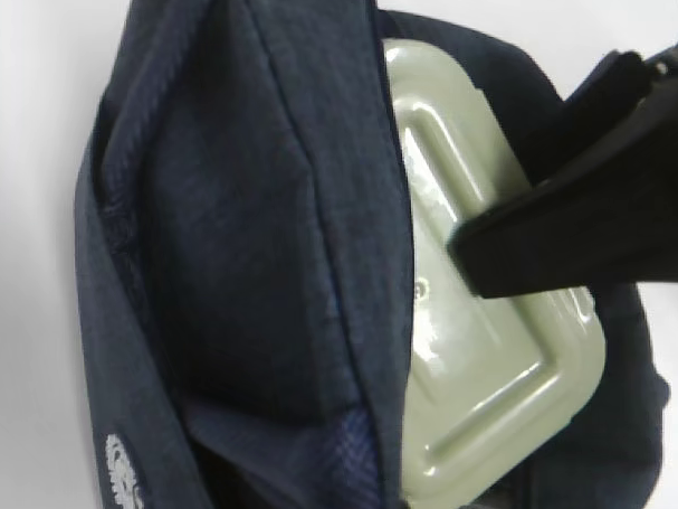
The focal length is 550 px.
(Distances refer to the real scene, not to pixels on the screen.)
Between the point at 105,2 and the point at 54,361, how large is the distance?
0.699 feet

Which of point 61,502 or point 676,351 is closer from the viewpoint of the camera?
point 61,502

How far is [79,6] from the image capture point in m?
0.325

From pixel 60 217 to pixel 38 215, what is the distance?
0.40 inches

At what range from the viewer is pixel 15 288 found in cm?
26.5

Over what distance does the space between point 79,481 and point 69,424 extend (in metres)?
0.025

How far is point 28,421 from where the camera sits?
0.818 feet

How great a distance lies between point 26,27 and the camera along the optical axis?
0.312 meters

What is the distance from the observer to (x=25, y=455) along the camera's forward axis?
245 mm

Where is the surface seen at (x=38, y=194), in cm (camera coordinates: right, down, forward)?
(-15.3, -3.1, 28.3)

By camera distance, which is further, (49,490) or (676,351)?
(676,351)

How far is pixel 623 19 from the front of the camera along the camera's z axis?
501 millimetres

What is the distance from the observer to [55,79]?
307mm

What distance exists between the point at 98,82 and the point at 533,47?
13.11 inches

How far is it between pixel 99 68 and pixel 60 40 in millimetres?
27

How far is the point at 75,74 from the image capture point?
1.022 feet

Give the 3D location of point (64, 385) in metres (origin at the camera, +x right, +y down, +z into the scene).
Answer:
(-0.127, 0.060, 0.258)

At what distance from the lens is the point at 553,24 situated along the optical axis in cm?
46.6

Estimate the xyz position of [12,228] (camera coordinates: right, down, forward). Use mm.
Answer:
(-161, -13, 274)

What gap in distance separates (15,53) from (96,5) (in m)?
0.056
